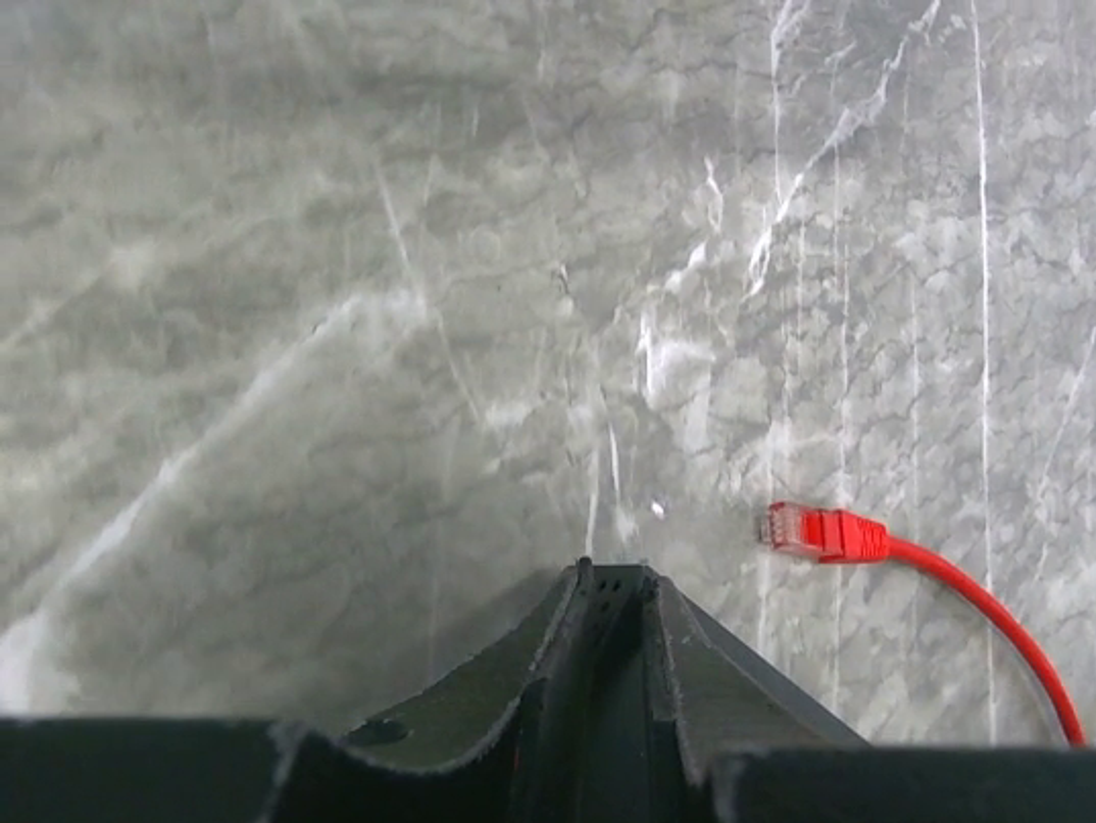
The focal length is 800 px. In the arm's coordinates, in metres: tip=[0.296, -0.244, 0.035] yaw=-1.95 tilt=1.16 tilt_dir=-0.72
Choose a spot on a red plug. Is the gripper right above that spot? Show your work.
Red plug: at (809, 531)
Going straight down, the gripper lands at: (550, 593)
Offset right in the picture ≈ 0.073 m
Offset up in the picture ≈ 0.018 m
Picture right, in the arm's axes = (cos(yaw), sin(yaw)) = (cos(-1.95), sin(-1.95)) = (-0.370, -0.929)
Picture up, in the arm's axes = (-sin(yaw), cos(yaw)) = (0.929, -0.370)
Move = offset right × picture right + offset up × picture up = 0.073 × (-0.370, -0.929) + 0.018 × (0.929, -0.370) = (-0.010, -0.074) m
Goal = tip + move = (0.296, -0.244) + (-0.010, -0.074) = (0.286, -0.318) m
Length of the move = √((-0.010)² + (-0.074)²) = 0.075 m
Lined up (within 0.02 m)? 0.075 ≥ 0.02, so no
